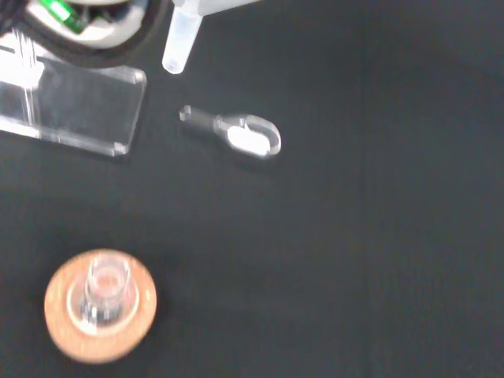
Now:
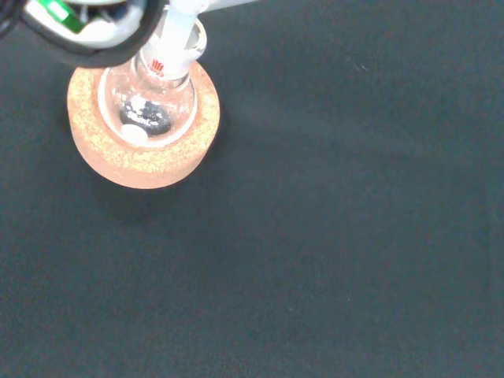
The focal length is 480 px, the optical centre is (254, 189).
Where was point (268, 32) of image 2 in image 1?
[201, 230]
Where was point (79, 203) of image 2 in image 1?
[46, 376]
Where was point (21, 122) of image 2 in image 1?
[9, 312]
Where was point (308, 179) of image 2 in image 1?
[226, 348]
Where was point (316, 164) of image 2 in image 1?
[233, 335]
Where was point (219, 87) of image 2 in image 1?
[161, 275]
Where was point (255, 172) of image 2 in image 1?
[184, 344]
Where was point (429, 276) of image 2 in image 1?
out of view
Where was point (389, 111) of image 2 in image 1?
[293, 288]
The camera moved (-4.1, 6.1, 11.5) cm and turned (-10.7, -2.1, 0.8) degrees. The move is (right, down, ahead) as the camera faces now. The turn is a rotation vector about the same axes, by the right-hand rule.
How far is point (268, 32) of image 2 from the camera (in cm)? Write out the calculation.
Same point in image 1: (201, 230)
Lens distortion: small
With the camera's turn undone = (201, 230) rotated by (10.7, 2.1, -0.8) degrees = (219, 141)
Shift in y = 141 - 32 = 109 px
Pixels from centre = 141 - 189 = -48 px
Depth = (focal length * move down - pixels from centre * move ahead) / shift = (480 * 6.1 - (-48) * 11.5) / 109 = (2928 - (-552)) / 109 = 3480 / 109 = 31.9 cm
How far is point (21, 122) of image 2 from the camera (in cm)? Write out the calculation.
Same point in image 1: (9, 312)
Lens distortion: small
With the camera's turn undone = (9, 312) rotated by (10.7, 2.1, -0.8) degrees = (39, 222)
Shift in y = 222 - 122 = 100 px
Pixels from centre = 222 - 189 = 33 px
Depth = (focal length * move down - pixels from centre * move ahead) / shift = (480 * 6.1 - 33 * 11.5) / 100 = (2928 - 379.5) / 100 = 2548.5 / 100 = 25.5 cm
